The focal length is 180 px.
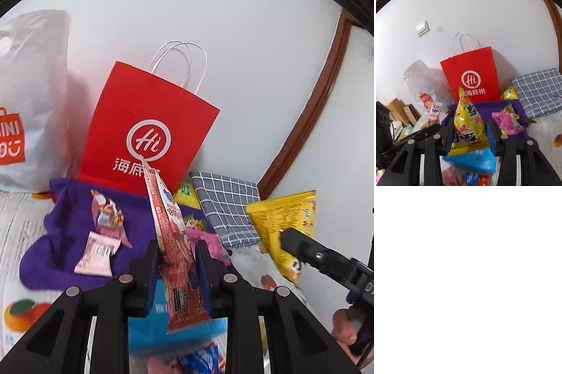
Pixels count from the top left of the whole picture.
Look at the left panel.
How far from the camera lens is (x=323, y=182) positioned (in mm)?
541

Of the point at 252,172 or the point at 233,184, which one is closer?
the point at 233,184

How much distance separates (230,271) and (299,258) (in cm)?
21.9

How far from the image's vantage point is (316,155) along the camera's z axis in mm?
575

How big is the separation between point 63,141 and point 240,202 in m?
0.54

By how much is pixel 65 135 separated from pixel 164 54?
0.909 feet

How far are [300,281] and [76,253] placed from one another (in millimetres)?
745

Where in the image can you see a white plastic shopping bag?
[13,115]

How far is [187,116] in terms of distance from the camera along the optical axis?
0.32 meters

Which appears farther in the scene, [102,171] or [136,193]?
[136,193]

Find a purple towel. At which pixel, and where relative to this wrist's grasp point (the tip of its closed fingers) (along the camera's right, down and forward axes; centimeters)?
(65, 230), offset (-18.4, 2.1, 9.9)

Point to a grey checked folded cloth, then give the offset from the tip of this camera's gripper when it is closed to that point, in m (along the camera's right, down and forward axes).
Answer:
[226,207], offset (0.126, 0.015, 0.389)

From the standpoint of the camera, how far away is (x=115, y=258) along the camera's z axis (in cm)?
24.3

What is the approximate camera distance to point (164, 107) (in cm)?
29.0

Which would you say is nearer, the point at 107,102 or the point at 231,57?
the point at 107,102

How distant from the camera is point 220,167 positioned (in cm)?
59.8

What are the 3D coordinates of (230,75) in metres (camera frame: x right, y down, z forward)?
(0.122, -0.311, 0.412)

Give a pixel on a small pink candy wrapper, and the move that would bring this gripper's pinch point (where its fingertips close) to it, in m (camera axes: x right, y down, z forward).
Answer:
[98,253], offset (-0.116, 0.048, 0.086)

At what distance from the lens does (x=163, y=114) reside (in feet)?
0.98

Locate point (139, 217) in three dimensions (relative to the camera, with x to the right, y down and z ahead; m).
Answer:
(-0.098, 0.063, 0.355)

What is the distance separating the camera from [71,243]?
21.8 centimetres
